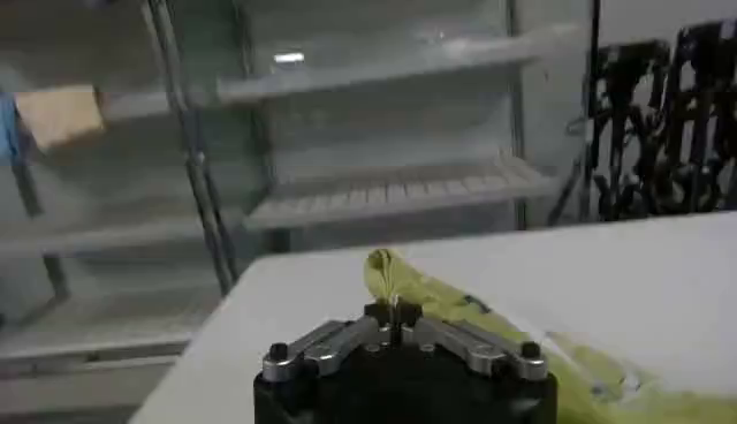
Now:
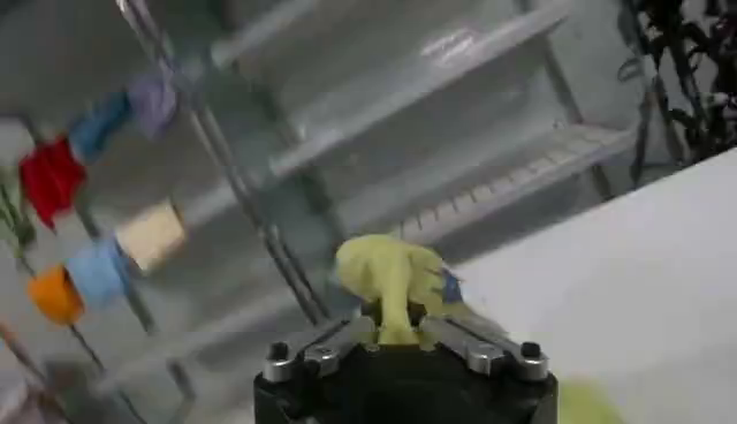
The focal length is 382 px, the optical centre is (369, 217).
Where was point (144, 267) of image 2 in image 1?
[43, 144]
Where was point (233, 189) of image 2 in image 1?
[168, 97]
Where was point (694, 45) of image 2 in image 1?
[631, 126]
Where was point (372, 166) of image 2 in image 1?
[323, 127]
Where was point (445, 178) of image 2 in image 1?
[388, 163]
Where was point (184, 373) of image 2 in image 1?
[61, 271]
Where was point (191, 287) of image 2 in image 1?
[95, 184]
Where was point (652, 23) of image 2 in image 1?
[606, 94]
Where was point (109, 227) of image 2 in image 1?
[12, 87]
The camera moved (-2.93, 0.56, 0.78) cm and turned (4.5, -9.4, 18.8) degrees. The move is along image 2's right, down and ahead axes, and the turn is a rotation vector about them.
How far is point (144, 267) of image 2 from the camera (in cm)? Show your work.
In image 1: (43, 144)
Lens distortion: small
With the camera's turn undone = (43, 144) rotated by (-4.5, 9.4, -18.8) degrees = (138, 267)
Shift in x = 138 - 144 = -6 px, too small to triangulate
Estimated depth ≈ 118.6 cm
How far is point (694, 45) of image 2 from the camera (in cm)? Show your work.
In image 1: (631, 126)
Lens distortion: small
With the camera's turn undone = (631, 126) rotated by (-4.5, 9.4, -18.8) degrees = (680, 49)
Shift in x = 680 - 694 = -14 px
Pixels from centre = 680 - 369 = 311 px
Depth = (focal length · move right - pixels from centre · move ahead) / shift = (382 · (-2.93) - 311 · 0.78) / (-14) = (-1119.26 - 242.58) / (-14) = -1361.84 / (-14) = 97.3 cm
